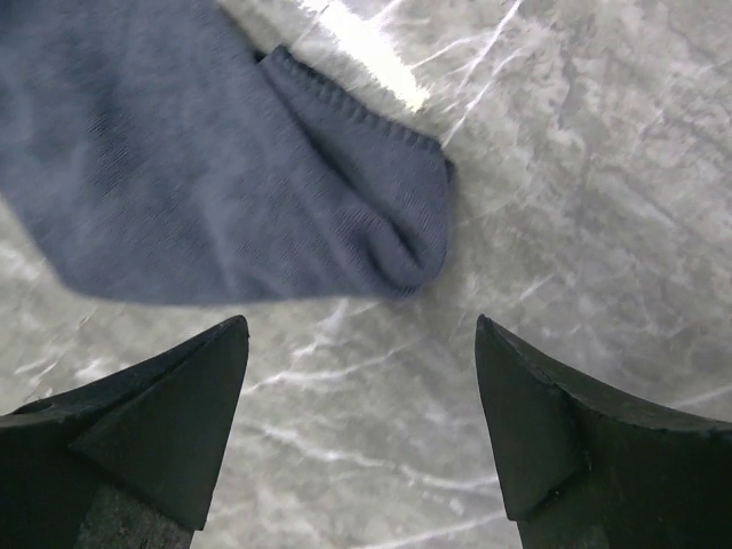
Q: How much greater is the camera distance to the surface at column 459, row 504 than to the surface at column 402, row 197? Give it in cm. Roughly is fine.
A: 5 cm
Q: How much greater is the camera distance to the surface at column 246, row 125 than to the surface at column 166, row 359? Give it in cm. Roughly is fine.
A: 8 cm
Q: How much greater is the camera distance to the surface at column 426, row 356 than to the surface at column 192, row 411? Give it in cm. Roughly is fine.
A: 10 cm
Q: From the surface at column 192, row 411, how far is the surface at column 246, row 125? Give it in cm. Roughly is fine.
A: 12 cm
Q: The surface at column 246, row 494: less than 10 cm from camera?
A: nope
